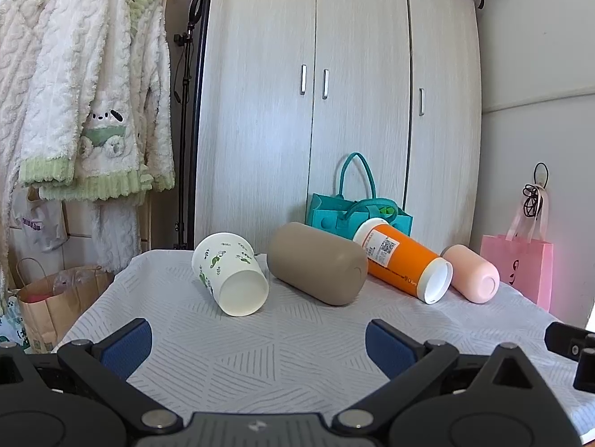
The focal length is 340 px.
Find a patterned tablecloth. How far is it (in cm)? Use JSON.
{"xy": [251, 370], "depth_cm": 23.8}
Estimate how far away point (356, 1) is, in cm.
88.3
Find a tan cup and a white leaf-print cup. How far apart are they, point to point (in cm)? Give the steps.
Tan cup: pixel (316, 264), depth: about 35.5 cm
White leaf-print cup: pixel (231, 274), depth: about 30.9 cm
Offset in the image plane: about 8.8 cm
Depth offset = 35.5 - 30.9 = 4.6 cm
Distance = sqrt(offset in the image plane^2 + depth offset^2) = sqrt(8.8^2 + 4.6^2) = 9.9 cm
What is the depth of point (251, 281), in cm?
31.8
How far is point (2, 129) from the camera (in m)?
0.619
